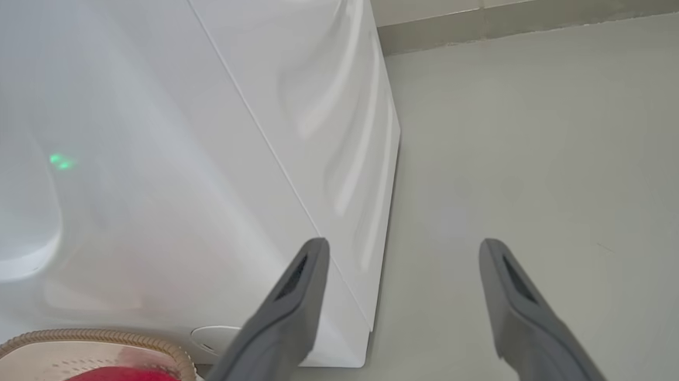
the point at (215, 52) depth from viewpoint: 18.9 centimeters.
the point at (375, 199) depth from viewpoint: 46.1 centimeters.
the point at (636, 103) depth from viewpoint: 54.0 centimeters.
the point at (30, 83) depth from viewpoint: 17.3 centimeters.
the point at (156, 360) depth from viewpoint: 36.5 centimeters.
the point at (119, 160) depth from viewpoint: 19.9 centimeters.
